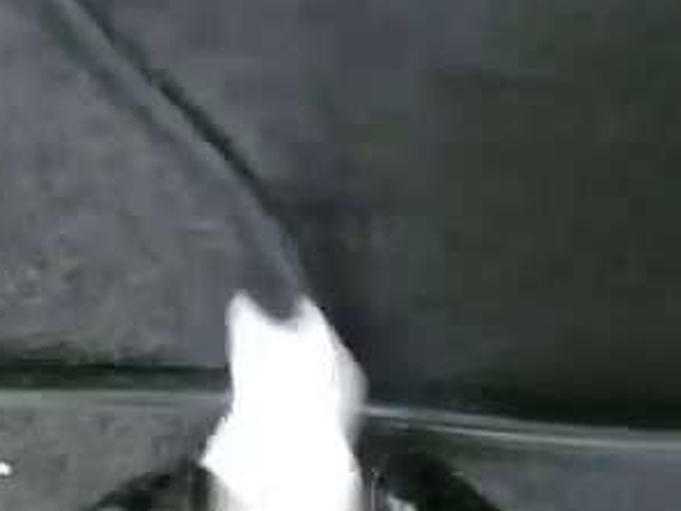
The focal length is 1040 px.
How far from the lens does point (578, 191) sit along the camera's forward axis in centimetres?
10.2

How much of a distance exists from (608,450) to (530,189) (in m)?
0.039

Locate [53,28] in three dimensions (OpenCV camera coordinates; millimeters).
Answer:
(-25, -19, 91)

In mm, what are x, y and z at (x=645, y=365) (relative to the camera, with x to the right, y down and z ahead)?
(34, 12, 117)

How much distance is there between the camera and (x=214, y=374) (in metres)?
0.119

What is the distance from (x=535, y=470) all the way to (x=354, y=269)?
0.041 metres

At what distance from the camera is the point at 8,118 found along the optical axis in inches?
3.79

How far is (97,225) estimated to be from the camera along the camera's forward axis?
105 millimetres

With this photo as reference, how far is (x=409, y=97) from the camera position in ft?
0.313

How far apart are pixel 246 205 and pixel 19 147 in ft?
0.073

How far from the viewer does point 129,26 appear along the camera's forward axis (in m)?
0.091

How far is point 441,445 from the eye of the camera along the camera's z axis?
0.126 meters

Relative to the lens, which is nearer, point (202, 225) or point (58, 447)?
point (202, 225)

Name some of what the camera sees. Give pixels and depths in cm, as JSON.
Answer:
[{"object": "plug", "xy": [292, 434], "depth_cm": 11.4}]

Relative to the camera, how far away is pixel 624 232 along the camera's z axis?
10.5 cm

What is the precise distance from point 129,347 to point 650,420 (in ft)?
0.201
